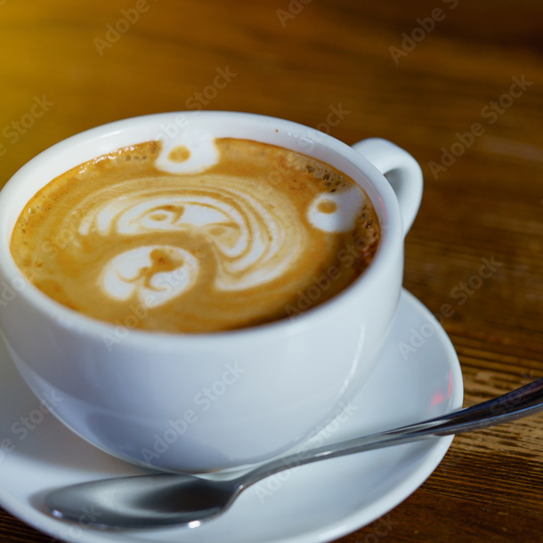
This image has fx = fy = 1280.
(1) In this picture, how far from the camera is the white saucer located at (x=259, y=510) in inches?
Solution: 12.9
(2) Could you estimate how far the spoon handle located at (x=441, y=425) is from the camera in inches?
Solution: 13.4
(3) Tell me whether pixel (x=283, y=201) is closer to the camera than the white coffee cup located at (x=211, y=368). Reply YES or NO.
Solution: NO
